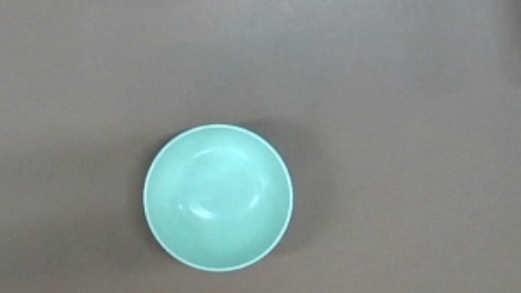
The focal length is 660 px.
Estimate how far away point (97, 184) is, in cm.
63.9
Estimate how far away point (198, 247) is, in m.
0.617
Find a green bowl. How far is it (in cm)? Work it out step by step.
Position in the image: (217, 189)
Endpoints: (143, 198), (291, 198)
Size in the image = 291 - 143 = 148 px
Actual size ≈ 13.7 cm
Distance from the camera = focal length · actual size / size in the image = 660 · 13.7 / 148 = 61.1 cm
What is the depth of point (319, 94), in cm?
63.0
